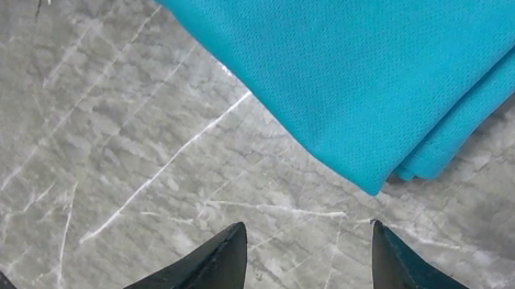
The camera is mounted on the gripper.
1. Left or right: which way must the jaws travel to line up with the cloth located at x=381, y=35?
right
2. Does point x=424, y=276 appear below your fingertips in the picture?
yes
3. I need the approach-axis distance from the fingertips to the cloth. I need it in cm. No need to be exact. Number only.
8
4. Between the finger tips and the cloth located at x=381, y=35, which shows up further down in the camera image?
the finger tips
